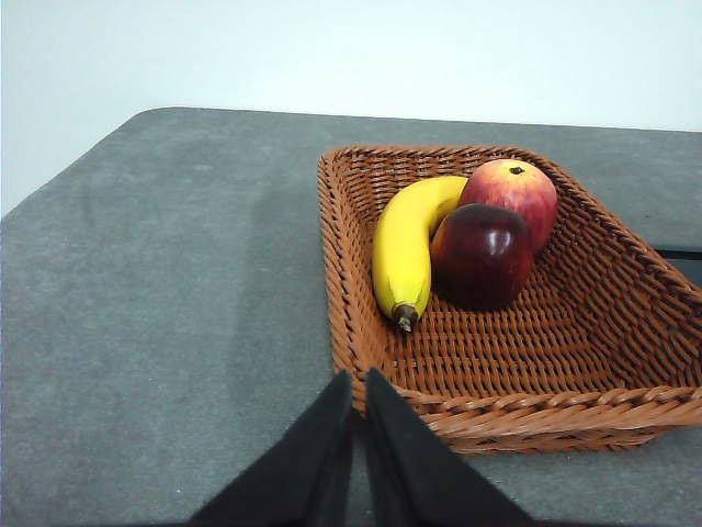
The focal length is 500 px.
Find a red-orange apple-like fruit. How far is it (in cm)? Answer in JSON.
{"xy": [510, 190], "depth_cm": 33.3}
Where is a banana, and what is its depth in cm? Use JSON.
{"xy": [408, 247], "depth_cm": 30.8}
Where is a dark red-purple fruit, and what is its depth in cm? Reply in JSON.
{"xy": [482, 256], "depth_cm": 29.6}
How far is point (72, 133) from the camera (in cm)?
69.6
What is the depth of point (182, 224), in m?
0.414
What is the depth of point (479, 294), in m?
0.307
